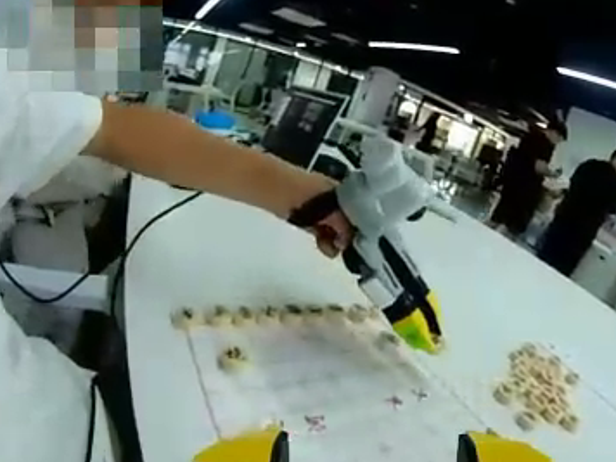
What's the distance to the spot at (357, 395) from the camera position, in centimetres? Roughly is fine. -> 32
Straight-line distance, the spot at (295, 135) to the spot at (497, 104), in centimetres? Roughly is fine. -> 461
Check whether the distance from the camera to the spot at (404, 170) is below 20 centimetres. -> no
